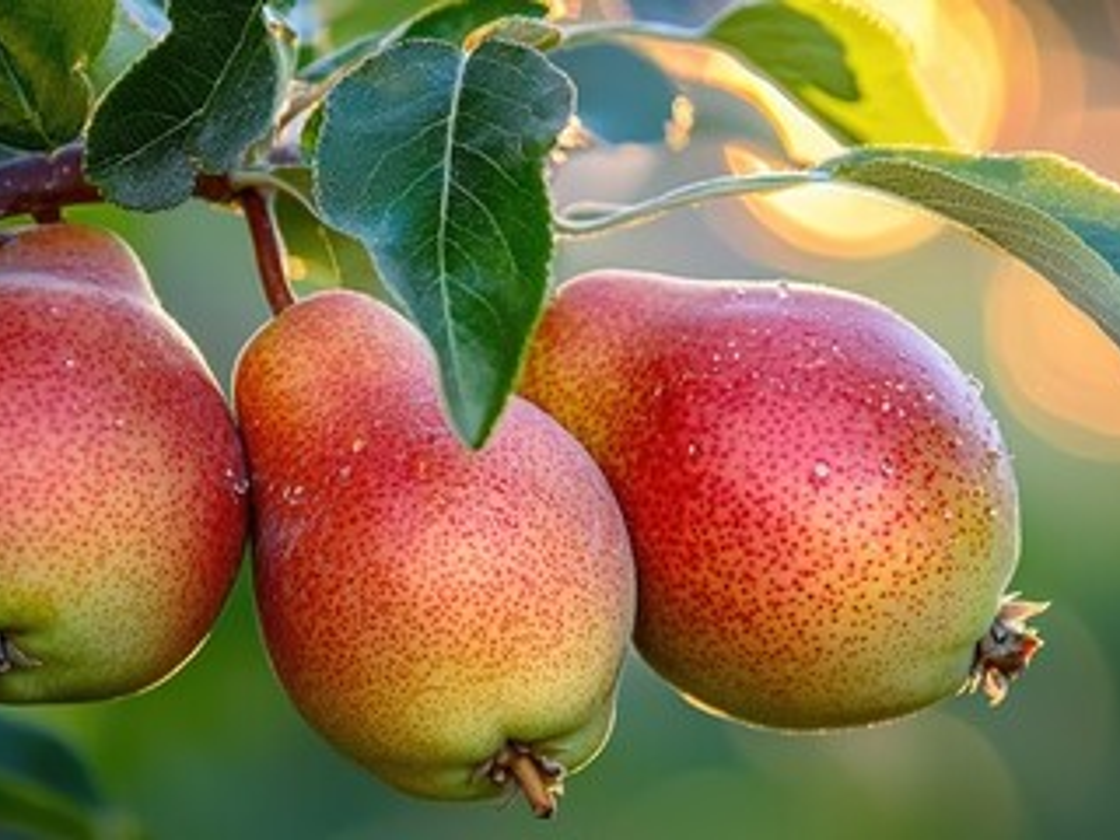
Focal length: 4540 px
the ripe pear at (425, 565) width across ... 5.9 centimeters.
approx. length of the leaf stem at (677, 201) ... 4.9 centimeters.
